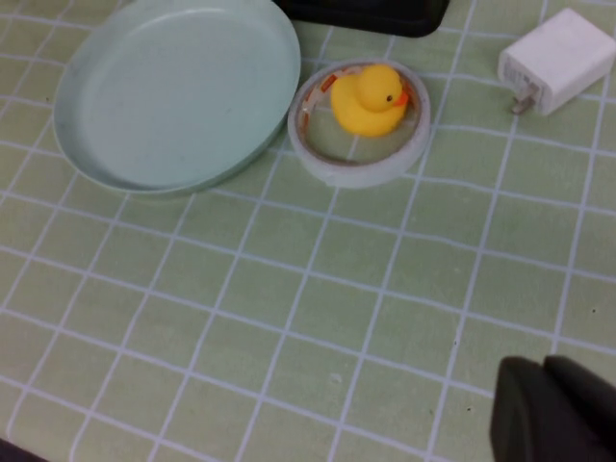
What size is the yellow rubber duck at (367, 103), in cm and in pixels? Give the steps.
Physical span ≈ 4.5 cm
Edge pixels: (335, 117), (404, 89)
Apparent span = √((404 − 335)² + (117 − 89)²) = 74 px
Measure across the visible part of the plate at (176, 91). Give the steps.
Physical span ≈ 17.4 cm
Edge pixels: (57, 96), (293, 96)
Apparent span = 293 − 57 = 236 px
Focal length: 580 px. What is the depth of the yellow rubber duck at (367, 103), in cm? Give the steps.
Distance from the camera = focal length × physical span ÷ apparent span = 580 × 4.5 ÷ 74 = 35.3 cm
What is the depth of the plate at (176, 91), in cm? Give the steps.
Distance from the camera = focal length × physical span ÷ apparent span = 580 × 17.4 ÷ 236 = 42.8 cm
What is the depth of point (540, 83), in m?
0.331
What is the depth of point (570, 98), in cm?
34.8
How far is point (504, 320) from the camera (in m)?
0.302
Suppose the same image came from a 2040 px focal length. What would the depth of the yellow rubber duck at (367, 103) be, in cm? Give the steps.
Distance from the camera = focal length × physical span ÷ apparent span = 2040 × 4.5 ÷ 74 = 124.1 cm
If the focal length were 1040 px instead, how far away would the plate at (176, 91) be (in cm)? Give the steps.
Distance from the camera = focal length × physical span ÷ apparent span = 1040 × 17.4 ÷ 236 = 76.7 cm
